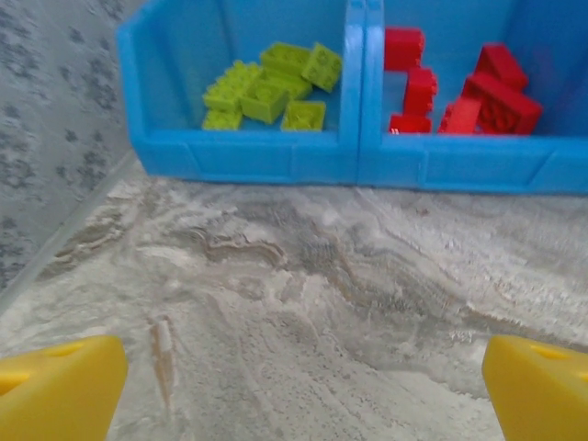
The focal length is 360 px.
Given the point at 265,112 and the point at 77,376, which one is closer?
the point at 77,376

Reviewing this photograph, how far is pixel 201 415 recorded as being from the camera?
7.12 inches

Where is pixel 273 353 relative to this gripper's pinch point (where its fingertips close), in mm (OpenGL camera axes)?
(-15, -38, -106)

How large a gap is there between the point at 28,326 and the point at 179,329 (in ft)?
0.317

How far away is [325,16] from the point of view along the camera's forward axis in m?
0.365

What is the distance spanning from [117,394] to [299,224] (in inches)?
6.98

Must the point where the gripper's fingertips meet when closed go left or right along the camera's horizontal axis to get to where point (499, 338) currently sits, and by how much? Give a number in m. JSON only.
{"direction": "right", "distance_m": 0.048}

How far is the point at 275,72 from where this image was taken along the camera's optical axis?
354 millimetres

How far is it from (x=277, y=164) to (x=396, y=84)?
0.619ft

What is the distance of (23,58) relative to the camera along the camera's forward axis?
0.903 feet

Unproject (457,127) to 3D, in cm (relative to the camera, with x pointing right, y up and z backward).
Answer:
(11.6, 6.8, -26.1)

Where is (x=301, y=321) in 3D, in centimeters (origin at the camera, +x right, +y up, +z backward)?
(0.2, -5.8, -21.0)

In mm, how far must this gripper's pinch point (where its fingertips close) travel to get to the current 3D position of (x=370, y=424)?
108

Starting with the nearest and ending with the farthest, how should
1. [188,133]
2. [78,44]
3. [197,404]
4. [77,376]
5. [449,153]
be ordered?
[77,376], [197,404], [449,153], [188,133], [78,44]

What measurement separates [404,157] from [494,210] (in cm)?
8.5

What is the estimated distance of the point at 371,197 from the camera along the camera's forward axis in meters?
0.268

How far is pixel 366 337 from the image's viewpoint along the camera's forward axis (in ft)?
0.660

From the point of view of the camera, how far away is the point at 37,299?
0.232 m

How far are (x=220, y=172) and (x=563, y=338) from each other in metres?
0.231

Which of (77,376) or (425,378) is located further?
(425,378)

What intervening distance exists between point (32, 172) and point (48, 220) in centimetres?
4.6

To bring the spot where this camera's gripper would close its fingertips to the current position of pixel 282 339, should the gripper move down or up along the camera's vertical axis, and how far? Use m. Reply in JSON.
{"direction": "down", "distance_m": 0.032}

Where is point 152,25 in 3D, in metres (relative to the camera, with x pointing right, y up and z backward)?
(-0.099, 0.132, -0.240)

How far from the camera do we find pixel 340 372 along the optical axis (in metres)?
0.190

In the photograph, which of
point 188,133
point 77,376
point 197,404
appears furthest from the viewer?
point 188,133

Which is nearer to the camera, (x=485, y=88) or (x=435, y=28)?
(x=485, y=88)

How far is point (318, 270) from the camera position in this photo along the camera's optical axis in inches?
9.11
